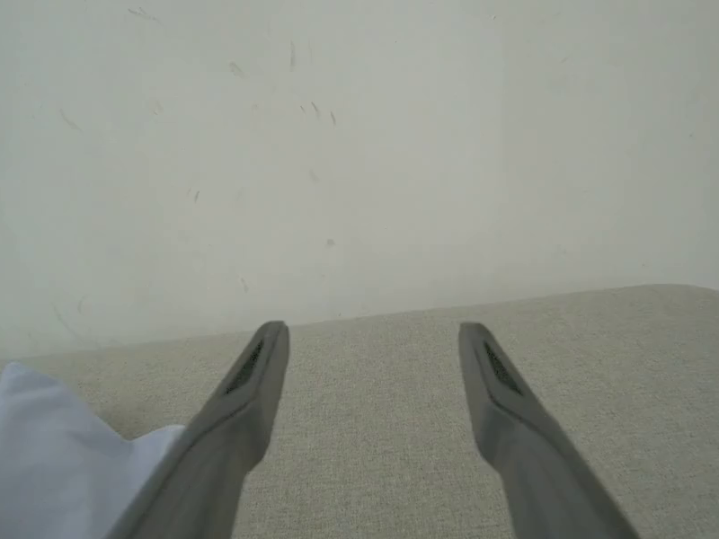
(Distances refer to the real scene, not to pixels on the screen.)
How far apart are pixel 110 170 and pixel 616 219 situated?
637 millimetres

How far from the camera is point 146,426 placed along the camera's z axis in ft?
1.088

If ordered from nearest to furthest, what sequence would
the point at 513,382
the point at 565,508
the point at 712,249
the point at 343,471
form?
1. the point at 565,508
2. the point at 513,382
3. the point at 343,471
4. the point at 712,249

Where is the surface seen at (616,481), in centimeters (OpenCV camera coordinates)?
(14.7, 12.2, 24.5)

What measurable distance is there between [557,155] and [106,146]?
0.532 meters

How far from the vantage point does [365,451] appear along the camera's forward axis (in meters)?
0.286

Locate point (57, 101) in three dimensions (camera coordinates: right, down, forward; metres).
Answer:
(-0.333, -0.184, 0.495)

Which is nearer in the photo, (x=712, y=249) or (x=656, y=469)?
(x=656, y=469)

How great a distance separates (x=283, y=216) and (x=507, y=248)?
0.973 feet

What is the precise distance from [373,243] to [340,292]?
0.278 ft

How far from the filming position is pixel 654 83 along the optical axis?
498 millimetres

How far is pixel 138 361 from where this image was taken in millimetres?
438

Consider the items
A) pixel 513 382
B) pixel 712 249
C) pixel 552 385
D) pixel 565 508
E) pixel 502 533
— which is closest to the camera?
pixel 565 508

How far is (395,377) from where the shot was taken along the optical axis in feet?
1.177

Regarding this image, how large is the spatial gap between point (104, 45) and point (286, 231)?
274mm

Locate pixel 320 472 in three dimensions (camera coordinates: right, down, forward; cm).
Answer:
(-2.5, 12.6, 27.4)

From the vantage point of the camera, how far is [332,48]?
18.78 inches

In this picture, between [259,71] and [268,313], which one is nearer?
[259,71]

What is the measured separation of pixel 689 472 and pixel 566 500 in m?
0.259

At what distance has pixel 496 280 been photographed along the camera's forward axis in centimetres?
61.1

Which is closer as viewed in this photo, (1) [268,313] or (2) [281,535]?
(2) [281,535]

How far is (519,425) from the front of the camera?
0.076 meters

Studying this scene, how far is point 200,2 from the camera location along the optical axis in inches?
17.91
